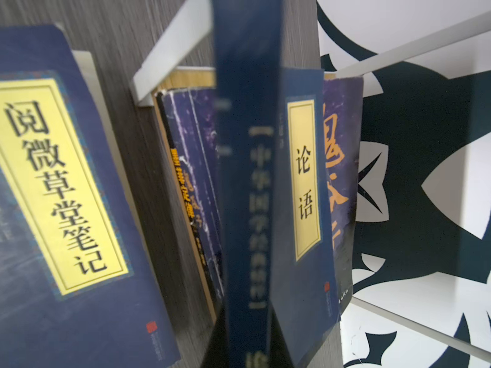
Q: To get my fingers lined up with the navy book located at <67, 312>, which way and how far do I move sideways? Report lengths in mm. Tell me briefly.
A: It's 95 mm to the left.
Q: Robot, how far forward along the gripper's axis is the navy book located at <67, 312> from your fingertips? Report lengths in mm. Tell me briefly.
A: Around 10 mm forward.
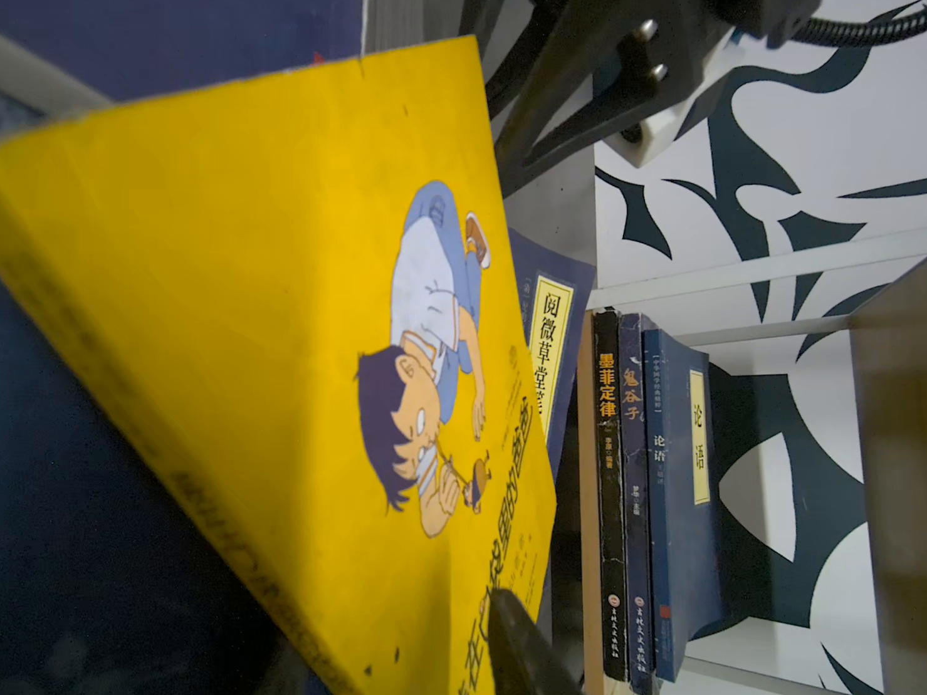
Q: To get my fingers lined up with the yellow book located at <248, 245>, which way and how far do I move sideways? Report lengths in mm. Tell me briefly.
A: It's 22 mm to the left.
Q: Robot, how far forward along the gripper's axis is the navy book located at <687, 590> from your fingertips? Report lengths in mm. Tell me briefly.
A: Around 115 mm forward.
